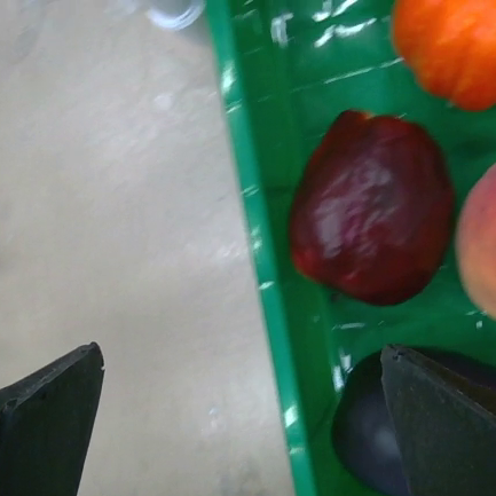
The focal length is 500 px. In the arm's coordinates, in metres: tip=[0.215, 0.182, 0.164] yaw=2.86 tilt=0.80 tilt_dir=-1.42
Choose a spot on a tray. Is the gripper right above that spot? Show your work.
Tray: at (312, 65)
Going straight down, the gripper lands at: (346, 302)
Gap right in the picture: about -0.020 m
Gap up in the picture: about 0.130 m
Picture right, in the arm's axes = (cos(yaw), sin(yaw)) = (cos(2.86), sin(2.86)) = (-0.961, 0.278)
Picture up, in the arm's axes = (-sin(yaw), cos(yaw)) = (-0.278, -0.961)
Move = gap right * picture right + gap up * picture up = -0.020 * (-0.961, 0.278) + 0.130 * (-0.278, -0.961) = (-0.017, -0.130) m
Target = tip + move = (0.215, 0.182) + (-0.017, -0.130) = (0.198, 0.052) m
Distance to move = sqrt((-0.017)^2 + (-0.130)^2) = 0.131 m
Lined up (within 0.02 m)? 0.131 >= 0.02, so no
